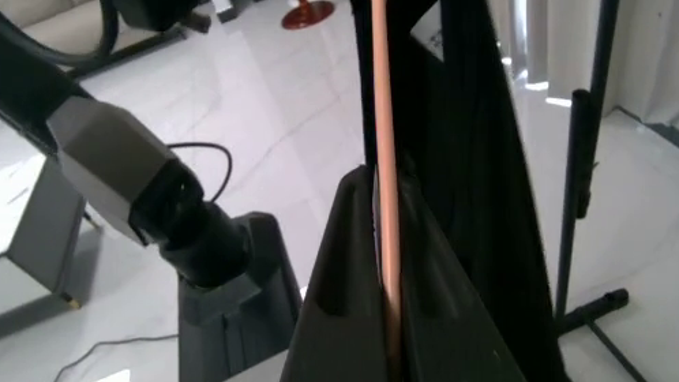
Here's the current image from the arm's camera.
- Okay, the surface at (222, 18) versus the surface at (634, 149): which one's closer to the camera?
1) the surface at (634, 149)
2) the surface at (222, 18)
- 1
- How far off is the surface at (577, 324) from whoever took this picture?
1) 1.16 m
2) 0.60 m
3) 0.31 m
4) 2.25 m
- 1
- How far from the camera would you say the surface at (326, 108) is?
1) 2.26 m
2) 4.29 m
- 1
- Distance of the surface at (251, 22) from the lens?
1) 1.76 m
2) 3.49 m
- 2
